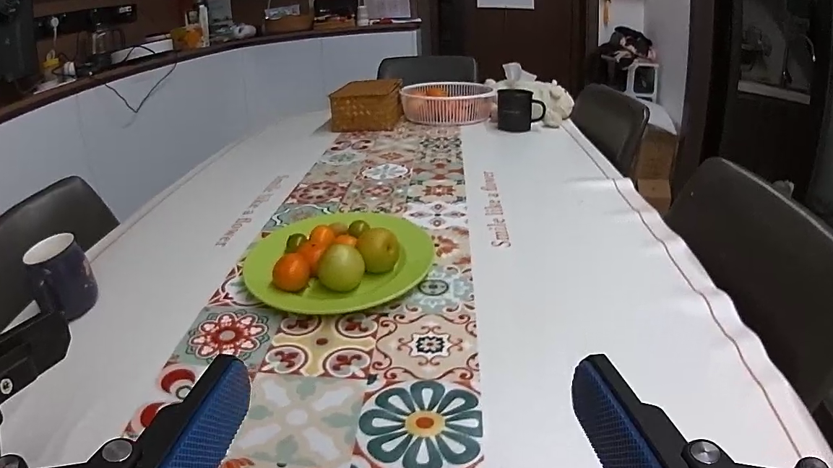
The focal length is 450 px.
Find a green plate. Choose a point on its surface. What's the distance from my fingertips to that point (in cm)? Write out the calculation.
Where the fingertips would meet: at (415, 354), depth: about 12.9 cm
Green plate: at (386, 287), depth: about 44.5 cm
Ahead = object depth - fingertip depth = 44.5 - 12.9 = 31.6 cm
Right of the fingertips: about -2.6 cm
Down from the fingertips: about 1.9 cm
Total distance = sqrt(ahead^2 + right^2 + down^2) = sqrt(31.6^2 + (-2.6)^2 + 1.9^2) = 31.8 cm
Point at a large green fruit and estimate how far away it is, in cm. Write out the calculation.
Location: (342, 267)
Edge pixels: (319, 260), (363, 275)
Size in pixels = sqrt((363 - 319)^2 + (275 - 260)^2) = 46 px
Physical size: about 4.6 cm
Distance from the camera = focal length * physical size / size in pixels = 450 * 4.6 / 46 = 45.0 cm
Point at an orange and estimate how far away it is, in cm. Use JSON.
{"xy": [290, 274], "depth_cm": 43.9}
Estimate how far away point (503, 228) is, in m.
0.582
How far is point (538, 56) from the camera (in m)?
2.372
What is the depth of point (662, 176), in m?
1.916
